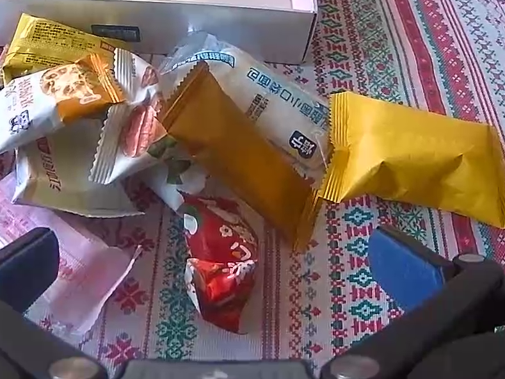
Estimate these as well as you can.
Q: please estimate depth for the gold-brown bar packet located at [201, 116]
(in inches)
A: roughly 8.6 inches
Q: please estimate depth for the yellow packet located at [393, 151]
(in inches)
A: roughly 9.3 inches
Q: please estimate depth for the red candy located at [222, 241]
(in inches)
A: roughly 8.2 inches
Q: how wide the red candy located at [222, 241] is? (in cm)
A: roughly 3.1 centimetres
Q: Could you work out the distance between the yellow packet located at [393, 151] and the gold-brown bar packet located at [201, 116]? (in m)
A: roughly 0.102 metres
